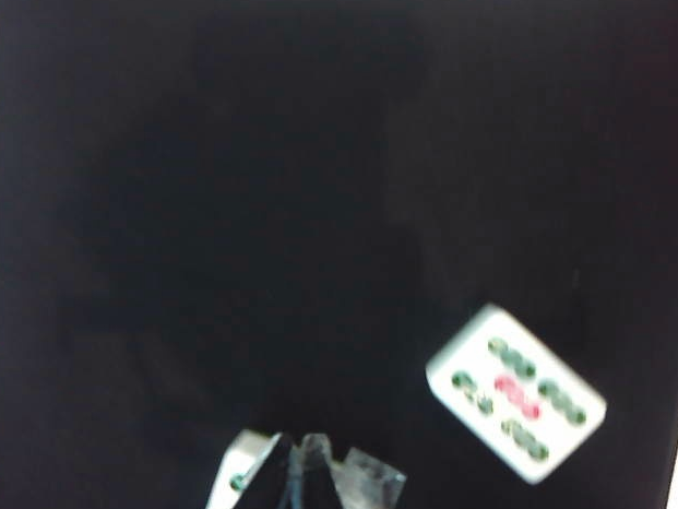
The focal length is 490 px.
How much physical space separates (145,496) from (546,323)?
15.7cm

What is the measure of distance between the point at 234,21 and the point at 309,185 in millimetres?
66

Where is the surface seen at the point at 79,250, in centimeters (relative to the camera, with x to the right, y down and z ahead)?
(-9.7, -0.1, 18.7)

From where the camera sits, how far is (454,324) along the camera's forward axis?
0.568ft

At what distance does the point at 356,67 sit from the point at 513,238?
82 millimetres

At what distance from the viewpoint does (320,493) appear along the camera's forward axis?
3.12 inches

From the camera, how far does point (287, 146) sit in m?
0.180

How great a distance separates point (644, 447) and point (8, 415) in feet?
0.755

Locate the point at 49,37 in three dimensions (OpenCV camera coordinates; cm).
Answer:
(-11.0, -8.2, 19.0)

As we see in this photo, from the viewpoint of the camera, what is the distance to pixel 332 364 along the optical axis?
17.7cm

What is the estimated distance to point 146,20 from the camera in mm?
186

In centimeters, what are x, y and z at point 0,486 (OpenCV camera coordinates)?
(-12.9, 8.9, 18.9)

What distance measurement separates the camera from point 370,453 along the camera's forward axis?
0.576 ft

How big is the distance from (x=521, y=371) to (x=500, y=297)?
2.9 centimetres

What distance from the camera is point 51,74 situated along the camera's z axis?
189 millimetres

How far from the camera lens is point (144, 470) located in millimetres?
183

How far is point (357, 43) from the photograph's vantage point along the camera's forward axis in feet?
0.584

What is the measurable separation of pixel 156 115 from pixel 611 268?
0.171 metres
